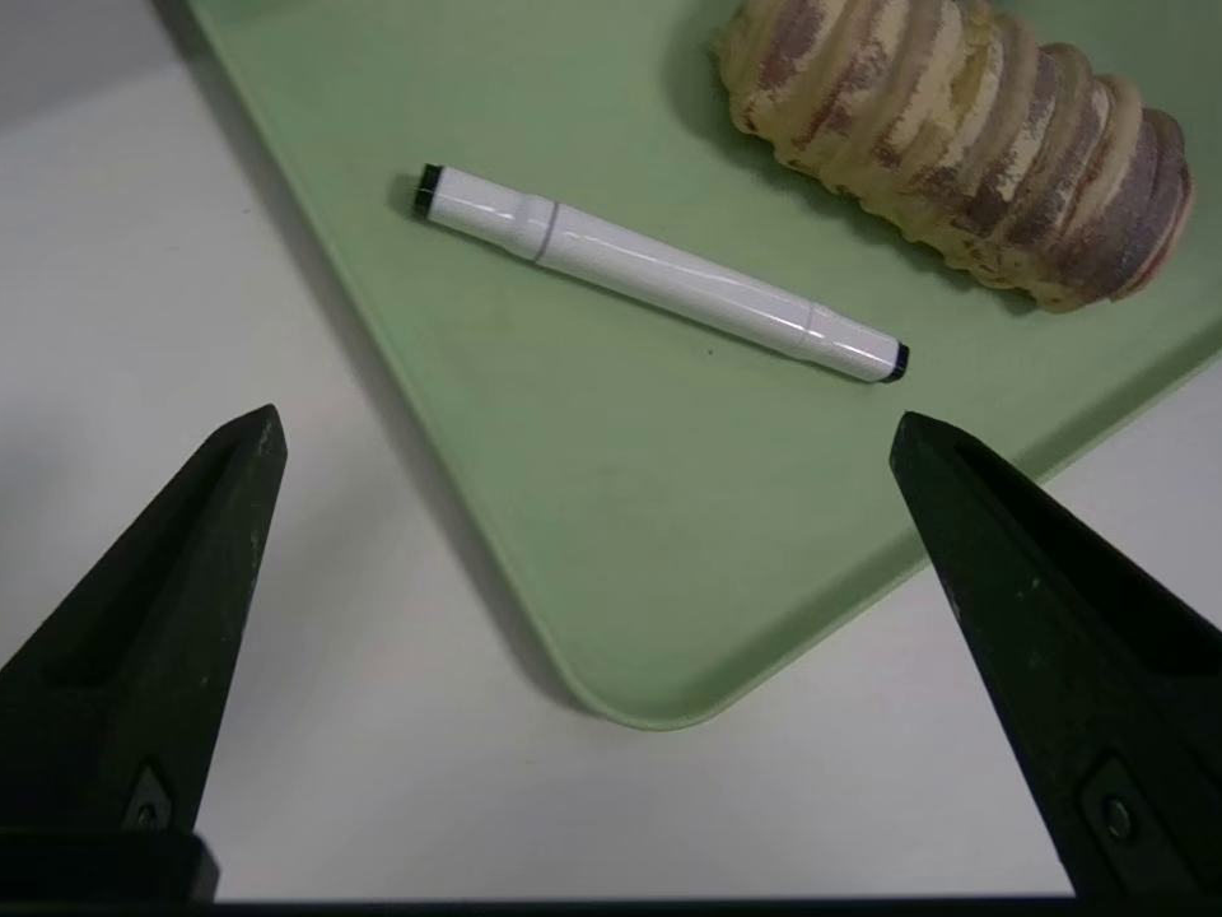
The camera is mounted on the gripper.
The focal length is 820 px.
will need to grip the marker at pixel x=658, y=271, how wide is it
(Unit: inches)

0.7 inches.

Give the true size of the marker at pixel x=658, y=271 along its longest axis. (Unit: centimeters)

15.0 centimeters.

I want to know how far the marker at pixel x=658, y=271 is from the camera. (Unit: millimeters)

230 millimeters.

